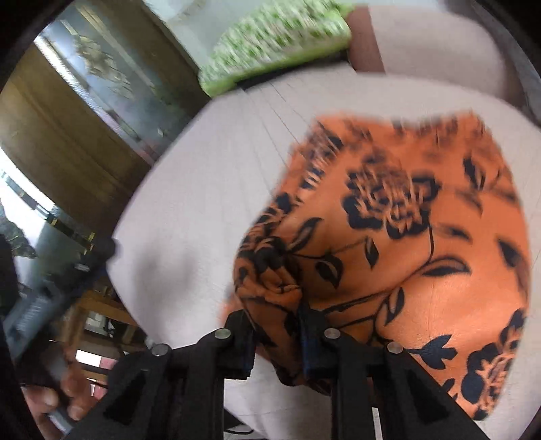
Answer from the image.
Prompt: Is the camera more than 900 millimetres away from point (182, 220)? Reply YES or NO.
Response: NO

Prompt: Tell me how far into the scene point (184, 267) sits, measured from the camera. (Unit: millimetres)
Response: 295 millimetres

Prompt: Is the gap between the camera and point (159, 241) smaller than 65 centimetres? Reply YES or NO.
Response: YES

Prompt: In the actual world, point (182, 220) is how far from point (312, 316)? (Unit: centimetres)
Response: 32.5 centimetres

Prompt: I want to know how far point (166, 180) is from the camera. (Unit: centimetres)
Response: 47.7 centimetres

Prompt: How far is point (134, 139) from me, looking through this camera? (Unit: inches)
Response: 30.3 inches

